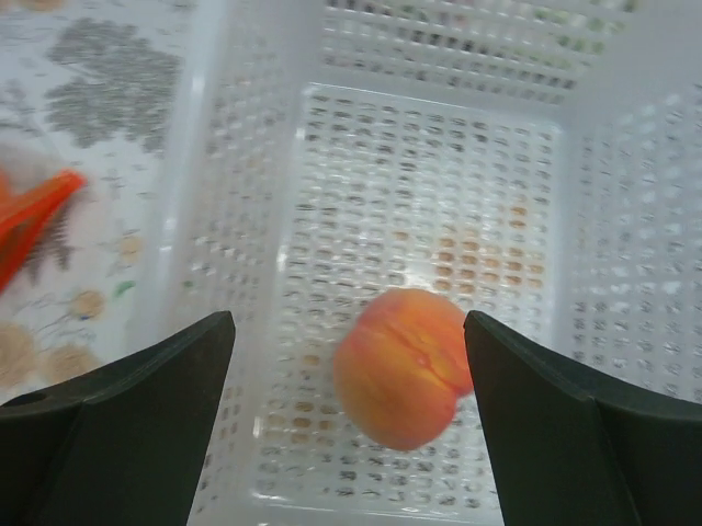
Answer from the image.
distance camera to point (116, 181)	10.8 in
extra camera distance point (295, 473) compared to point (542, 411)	6.7 in
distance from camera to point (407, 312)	8.2 in
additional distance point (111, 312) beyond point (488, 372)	5.4 in
